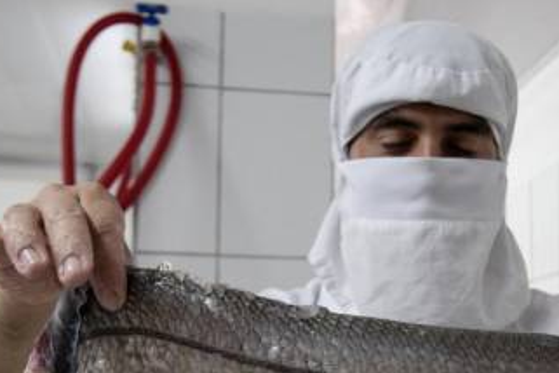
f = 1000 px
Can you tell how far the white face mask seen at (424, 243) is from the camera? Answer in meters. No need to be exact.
The white face mask seen at (424, 243) lies at roughly 1.2 m from the camera.

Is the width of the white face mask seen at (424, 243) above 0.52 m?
no

